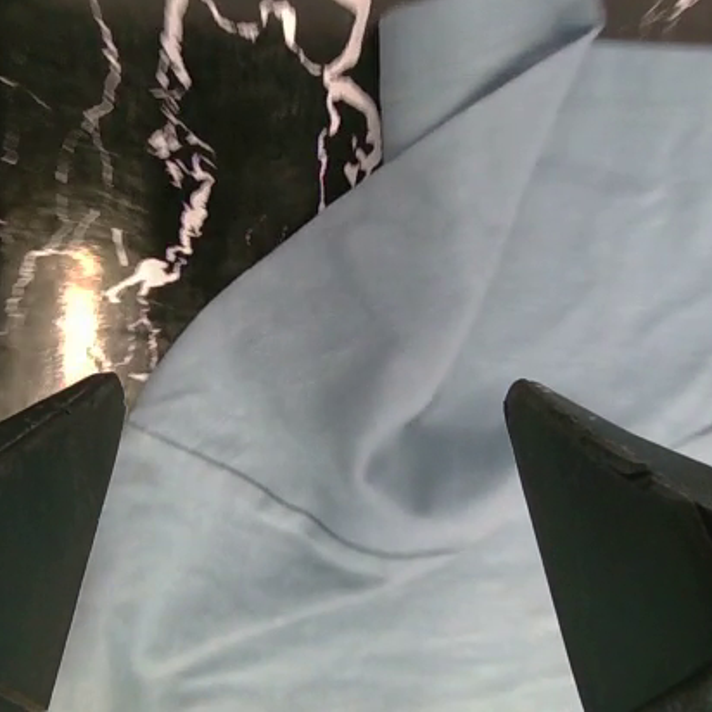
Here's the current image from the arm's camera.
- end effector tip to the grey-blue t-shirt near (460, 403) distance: 0.092m
